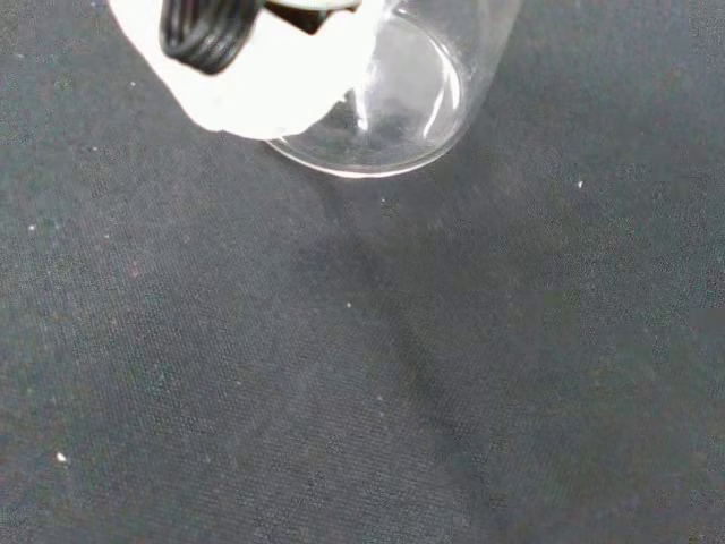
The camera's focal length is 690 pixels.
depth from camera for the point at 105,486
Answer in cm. 11.7
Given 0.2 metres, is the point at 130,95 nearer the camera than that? Yep.
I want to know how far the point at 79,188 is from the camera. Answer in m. 0.146
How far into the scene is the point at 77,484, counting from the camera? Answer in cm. 11.6
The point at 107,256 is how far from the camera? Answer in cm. 13.9
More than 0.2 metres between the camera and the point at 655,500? Nope.
